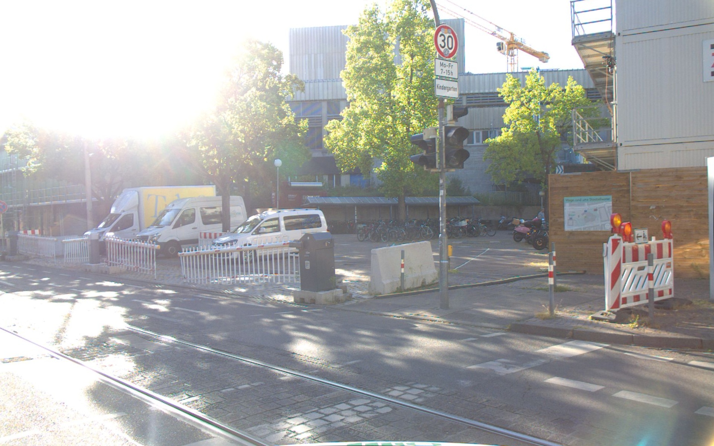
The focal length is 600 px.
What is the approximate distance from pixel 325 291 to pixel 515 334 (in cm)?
511

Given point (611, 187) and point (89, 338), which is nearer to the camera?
point (89, 338)

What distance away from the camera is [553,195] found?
15958mm

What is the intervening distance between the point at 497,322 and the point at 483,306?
1.62m

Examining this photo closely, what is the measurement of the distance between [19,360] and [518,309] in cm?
765

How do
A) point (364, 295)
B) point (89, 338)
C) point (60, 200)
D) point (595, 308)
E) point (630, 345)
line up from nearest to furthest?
point (630, 345) → point (89, 338) → point (595, 308) → point (364, 295) → point (60, 200)

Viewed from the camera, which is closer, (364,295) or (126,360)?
(126,360)

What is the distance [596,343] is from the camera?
778cm

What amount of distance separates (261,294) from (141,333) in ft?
18.7

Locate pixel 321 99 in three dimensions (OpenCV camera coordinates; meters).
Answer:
(-4.51, -12.37, 64.76)

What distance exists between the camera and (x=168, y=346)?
26.1 ft

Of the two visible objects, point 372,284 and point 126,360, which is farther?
point 372,284

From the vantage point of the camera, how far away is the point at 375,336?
8.55 metres

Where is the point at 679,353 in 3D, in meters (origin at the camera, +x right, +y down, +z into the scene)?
(3.75, 1.51, 7.10)

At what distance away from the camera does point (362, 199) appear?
48494 mm

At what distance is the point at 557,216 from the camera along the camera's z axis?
15.9m

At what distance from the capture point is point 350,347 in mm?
7757

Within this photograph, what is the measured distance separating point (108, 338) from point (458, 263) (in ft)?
40.5

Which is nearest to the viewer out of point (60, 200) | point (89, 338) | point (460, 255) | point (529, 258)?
point (89, 338)

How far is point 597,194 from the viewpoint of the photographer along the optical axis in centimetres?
1529

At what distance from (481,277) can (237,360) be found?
9299 mm

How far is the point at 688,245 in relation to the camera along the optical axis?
46.5ft

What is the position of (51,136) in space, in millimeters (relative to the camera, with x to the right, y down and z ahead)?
(-16728, -4222, 32296)
